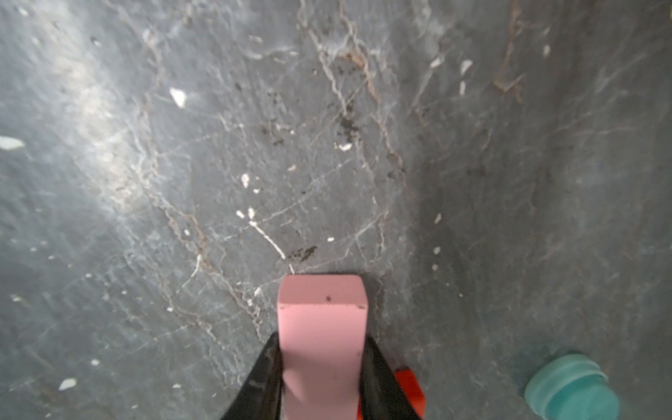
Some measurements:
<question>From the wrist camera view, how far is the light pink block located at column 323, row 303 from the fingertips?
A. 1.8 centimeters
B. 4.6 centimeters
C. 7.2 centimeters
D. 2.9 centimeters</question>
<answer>D. 2.9 centimeters</answer>
